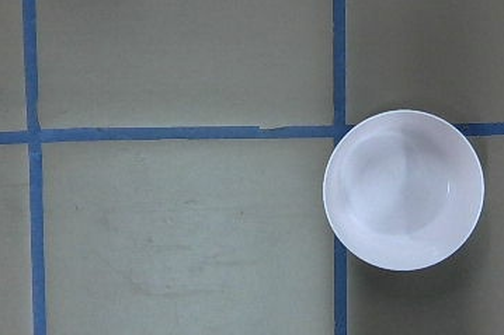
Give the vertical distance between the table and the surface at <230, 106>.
0.0 centimeters

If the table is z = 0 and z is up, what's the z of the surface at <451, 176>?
1.5 centimeters

